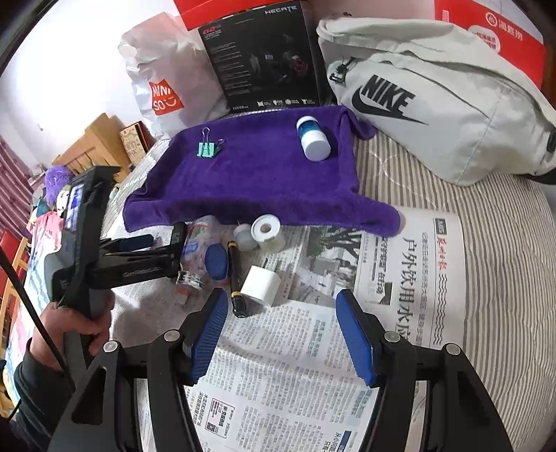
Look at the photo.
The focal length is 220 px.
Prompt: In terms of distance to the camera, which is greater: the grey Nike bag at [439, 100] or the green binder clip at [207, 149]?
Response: the green binder clip

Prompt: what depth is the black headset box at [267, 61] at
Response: about 33.1 cm

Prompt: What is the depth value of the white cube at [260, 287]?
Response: about 18.7 cm

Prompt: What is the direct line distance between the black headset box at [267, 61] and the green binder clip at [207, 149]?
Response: about 20.6 cm

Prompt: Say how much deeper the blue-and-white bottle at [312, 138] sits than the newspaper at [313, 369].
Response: about 12.2 cm

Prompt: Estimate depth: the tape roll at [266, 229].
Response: about 22.2 cm

